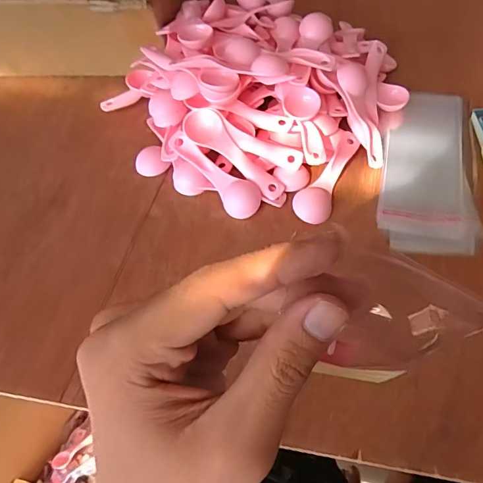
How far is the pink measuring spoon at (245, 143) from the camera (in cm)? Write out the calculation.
Opposite edges: (192, 112), (301, 165)
Actual size across the view ≈ 11.3 cm
Size in the image = √((301 − 192)² + (165 − 112)²) = 121 px
Focal length ≈ 430 px
Distance from the camera = focal length × actual size / size in the image = 430 × 11.3 / 121 = 40.2 cm
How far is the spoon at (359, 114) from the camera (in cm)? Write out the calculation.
Opposite edges: (348, 61), (373, 168)
Actual size across the view ≈ 10.9 cm
Size in the image = √((373 − 348)² + (168 − 61)²) = 110 px
Distance from the camera = focal length × actual size / size in the image = 430 × 10.9 / 110 = 42.6 cm
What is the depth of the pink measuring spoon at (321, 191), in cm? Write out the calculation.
Opposite edges: (357, 140), (301, 220)
Actual size across the view ≈ 9.3 cm
Size in the image = √((357 − 301)² + (220 − 140)²) = 98 px
Distance from the camera = focal length × actual size / size in the image = 430 × 9.3 / 98 = 40.8 cm
